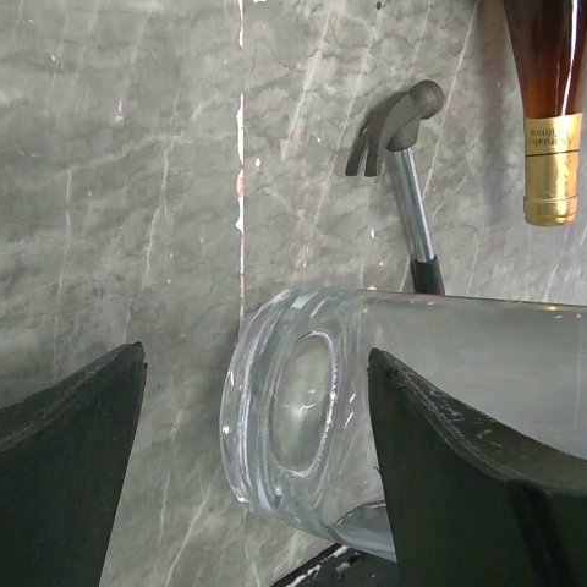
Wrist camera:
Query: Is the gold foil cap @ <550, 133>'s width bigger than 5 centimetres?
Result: No.
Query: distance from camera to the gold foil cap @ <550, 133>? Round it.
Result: 29 centimetres.
